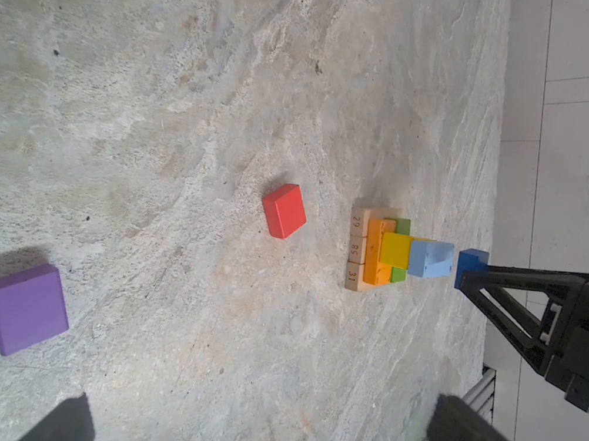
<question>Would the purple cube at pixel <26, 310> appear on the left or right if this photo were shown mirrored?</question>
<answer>Right.</answer>
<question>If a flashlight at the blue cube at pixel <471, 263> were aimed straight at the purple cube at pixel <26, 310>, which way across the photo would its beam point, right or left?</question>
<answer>Left.</answer>
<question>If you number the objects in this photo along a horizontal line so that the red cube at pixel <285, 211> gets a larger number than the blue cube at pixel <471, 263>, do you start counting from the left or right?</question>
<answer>Right.</answer>
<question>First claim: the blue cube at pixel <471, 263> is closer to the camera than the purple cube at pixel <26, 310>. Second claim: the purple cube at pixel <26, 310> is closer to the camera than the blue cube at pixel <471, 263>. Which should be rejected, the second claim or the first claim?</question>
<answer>The first claim.</answer>
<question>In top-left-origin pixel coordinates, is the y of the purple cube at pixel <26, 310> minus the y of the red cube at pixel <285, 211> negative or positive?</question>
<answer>Positive.</answer>
